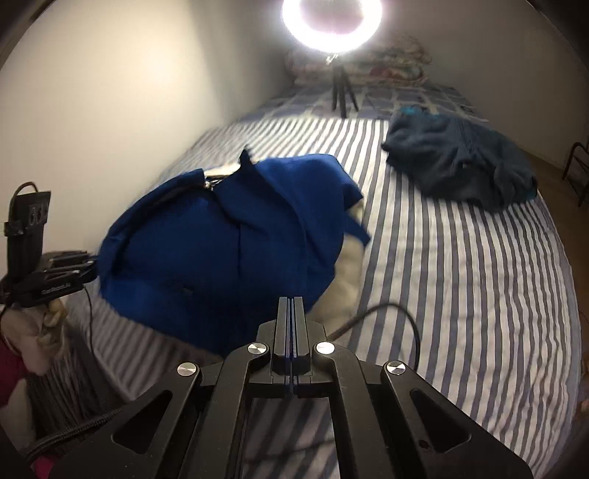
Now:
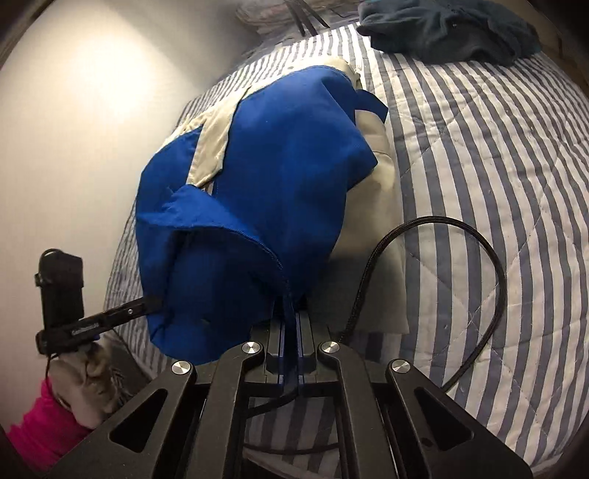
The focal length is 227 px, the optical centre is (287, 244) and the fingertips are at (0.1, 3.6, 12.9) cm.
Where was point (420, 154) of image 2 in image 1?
[382, 287]
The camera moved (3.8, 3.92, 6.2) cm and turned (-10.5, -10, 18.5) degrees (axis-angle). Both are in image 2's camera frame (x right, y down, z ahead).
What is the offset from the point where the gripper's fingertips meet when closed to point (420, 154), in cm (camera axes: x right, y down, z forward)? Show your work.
In image 1: (382, 287)
Lens distortion: too large to triangulate
Depth ~ 15.2 cm
Right of the camera ~ 10.9 cm
Down from the camera ~ -7.4 cm
Offset = (right, down, depth) - fingertips = (10.9, -7.4, 15.2) - (0.1, 3.6, 12.9) = (10.8, -11.0, 2.3) cm
Between the fingers? no
